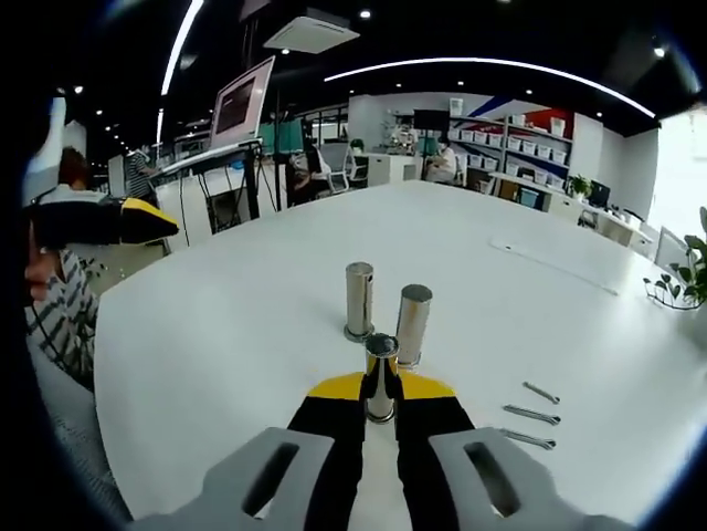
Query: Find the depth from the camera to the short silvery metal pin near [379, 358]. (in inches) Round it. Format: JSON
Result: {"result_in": 4}
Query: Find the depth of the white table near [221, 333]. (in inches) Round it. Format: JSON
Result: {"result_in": 7}
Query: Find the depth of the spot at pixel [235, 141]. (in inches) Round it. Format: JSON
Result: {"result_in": 19}
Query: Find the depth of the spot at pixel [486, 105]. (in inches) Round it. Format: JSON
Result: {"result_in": 155}
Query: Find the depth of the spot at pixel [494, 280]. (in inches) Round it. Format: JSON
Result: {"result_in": 11}
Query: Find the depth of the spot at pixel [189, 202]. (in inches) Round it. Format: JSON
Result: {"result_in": 52}
